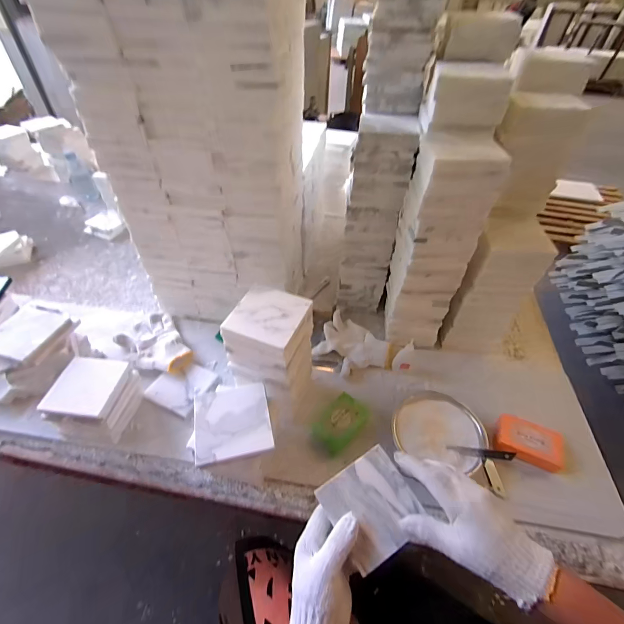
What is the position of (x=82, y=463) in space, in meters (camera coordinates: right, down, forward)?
(-0.392, 0.259, 0.577)

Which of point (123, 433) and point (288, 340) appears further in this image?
point (123, 433)

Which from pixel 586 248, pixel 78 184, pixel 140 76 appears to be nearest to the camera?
pixel 140 76

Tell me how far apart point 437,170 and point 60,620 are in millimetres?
1643

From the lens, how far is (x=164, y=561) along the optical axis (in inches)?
45.24

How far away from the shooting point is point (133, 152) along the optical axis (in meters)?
0.531

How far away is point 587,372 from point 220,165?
1953 mm

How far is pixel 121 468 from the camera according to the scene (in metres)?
0.566

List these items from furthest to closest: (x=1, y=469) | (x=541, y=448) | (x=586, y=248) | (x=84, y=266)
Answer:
(x=586, y=248)
(x=1, y=469)
(x=84, y=266)
(x=541, y=448)

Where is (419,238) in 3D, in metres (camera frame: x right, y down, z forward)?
(0.170, -0.116, 0.533)

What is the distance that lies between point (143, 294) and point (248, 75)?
624mm

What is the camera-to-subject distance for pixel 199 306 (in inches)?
31.41

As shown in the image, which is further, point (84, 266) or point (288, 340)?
point (84, 266)

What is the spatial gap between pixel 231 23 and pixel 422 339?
1.963 ft

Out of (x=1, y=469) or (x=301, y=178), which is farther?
(x=1, y=469)

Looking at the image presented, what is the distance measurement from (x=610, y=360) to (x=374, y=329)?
144.7cm

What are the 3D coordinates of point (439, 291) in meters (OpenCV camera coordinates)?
(0.229, -0.037, 0.605)

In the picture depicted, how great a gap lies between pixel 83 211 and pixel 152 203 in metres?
0.747

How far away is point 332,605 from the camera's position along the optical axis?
0.349m

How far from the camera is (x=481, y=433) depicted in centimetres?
56.2

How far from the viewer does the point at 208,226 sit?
615 millimetres

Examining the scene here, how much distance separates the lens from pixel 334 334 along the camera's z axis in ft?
2.352

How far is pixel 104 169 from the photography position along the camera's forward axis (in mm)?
548
